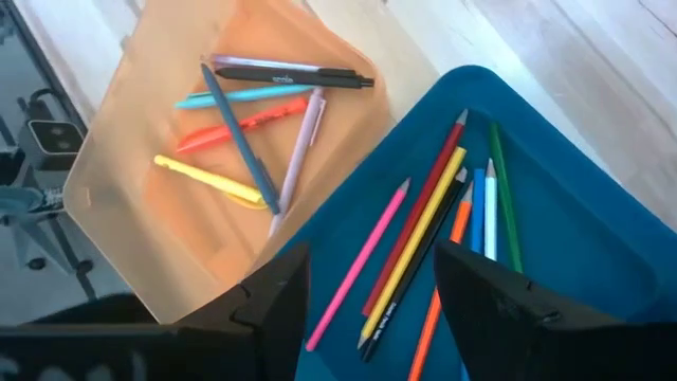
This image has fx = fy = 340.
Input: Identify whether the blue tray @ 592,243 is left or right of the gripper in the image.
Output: right
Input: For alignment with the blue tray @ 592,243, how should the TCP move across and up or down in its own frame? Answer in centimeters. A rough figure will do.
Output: right: 15 centimeters, then down: 5 centimeters
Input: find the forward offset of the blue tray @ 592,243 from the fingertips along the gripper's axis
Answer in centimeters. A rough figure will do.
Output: 10 centimeters
